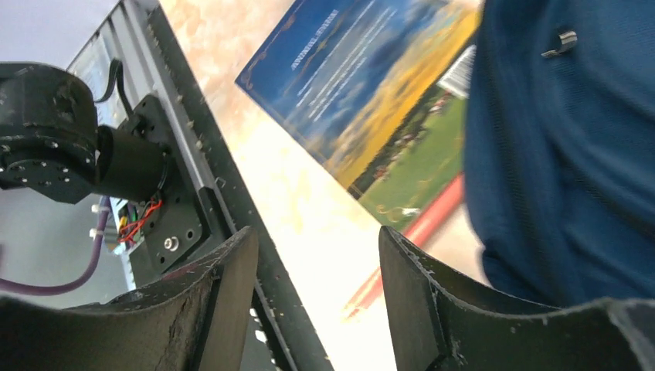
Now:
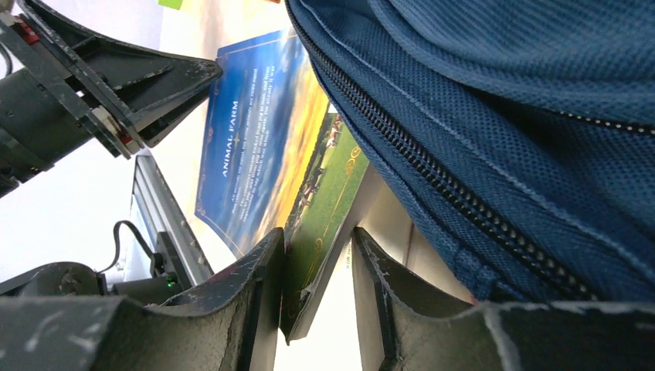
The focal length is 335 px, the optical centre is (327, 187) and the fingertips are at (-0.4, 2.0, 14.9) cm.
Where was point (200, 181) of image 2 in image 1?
[256, 56]
